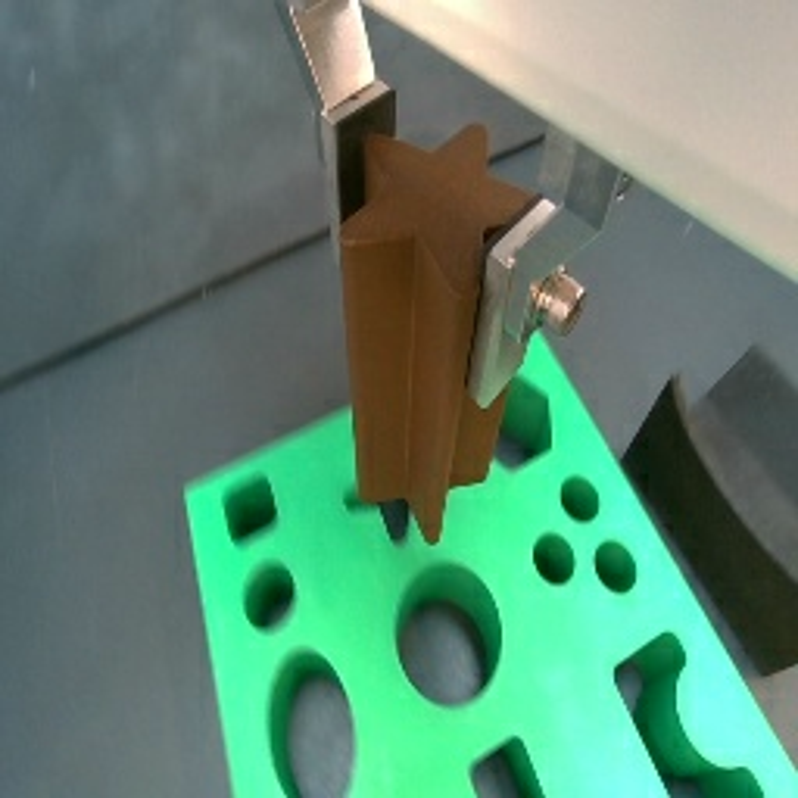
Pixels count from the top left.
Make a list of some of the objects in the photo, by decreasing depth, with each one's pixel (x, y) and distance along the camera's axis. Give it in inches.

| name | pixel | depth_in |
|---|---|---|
| dark brown curved block | [721, 478] | 10.4 |
| green board with holes | [609, 677] | 9.1 |

